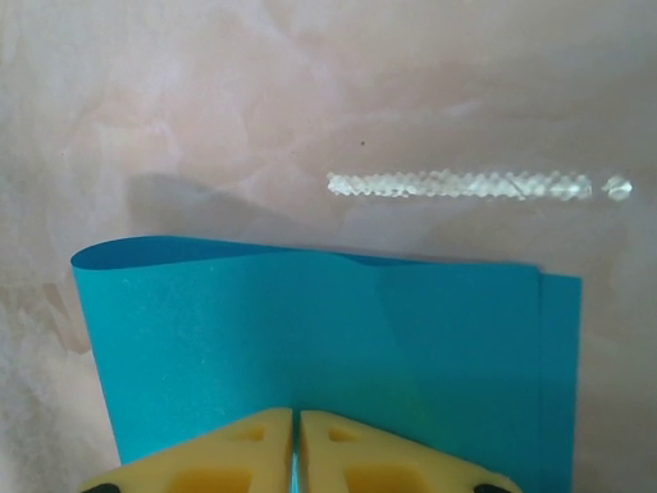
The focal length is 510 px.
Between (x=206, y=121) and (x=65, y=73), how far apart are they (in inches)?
2.00

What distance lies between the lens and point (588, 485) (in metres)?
0.069

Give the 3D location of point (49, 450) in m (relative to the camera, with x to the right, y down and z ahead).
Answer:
(-0.095, 0.069, 0.165)

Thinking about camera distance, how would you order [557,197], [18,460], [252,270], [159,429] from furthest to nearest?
[18,460] > [159,429] > [252,270] > [557,197]

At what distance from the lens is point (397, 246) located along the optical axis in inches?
3.08

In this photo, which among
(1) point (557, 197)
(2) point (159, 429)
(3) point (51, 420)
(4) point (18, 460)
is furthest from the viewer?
(4) point (18, 460)

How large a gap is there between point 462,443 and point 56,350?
4.95 inches

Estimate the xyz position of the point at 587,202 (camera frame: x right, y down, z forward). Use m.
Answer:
(0.031, -0.005, 0.063)

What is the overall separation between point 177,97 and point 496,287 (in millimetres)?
70

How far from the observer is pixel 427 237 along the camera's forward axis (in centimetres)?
7.5

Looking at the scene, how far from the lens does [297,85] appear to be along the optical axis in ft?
0.271

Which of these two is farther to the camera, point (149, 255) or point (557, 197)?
point (149, 255)

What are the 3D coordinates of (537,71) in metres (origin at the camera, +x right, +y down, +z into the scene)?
(0.026, -0.022, 0.063)

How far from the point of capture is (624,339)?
0.063 m

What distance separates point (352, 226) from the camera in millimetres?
82

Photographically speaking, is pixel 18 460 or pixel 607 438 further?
pixel 18 460

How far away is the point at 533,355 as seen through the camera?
0.067 meters

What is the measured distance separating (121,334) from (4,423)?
0.391ft

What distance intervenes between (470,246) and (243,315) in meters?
0.042

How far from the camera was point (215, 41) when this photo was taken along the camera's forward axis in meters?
0.091

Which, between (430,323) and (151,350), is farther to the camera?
(151,350)

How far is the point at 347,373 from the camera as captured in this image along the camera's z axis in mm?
83
